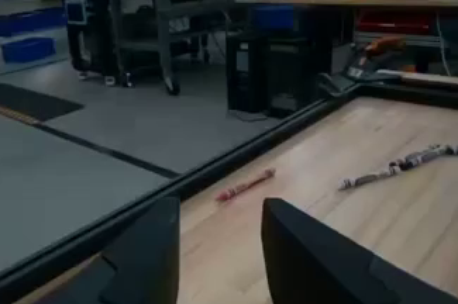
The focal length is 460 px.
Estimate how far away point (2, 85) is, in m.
4.49
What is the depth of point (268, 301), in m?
0.34
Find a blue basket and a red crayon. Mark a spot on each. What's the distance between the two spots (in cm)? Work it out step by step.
Blue basket: pixel (31, 48), depth ≈ 490.2 cm
Red crayon: pixel (267, 175), depth ≈ 51.7 cm
Difference across the image ≈ 201.6 cm
Depth difference = 490.2 − 51.7 = 438.5 cm
Total distance = √(difference across the image² + depth difference²) = √(201.6² + 438.5²) = 482.6 cm
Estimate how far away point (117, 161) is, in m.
2.67
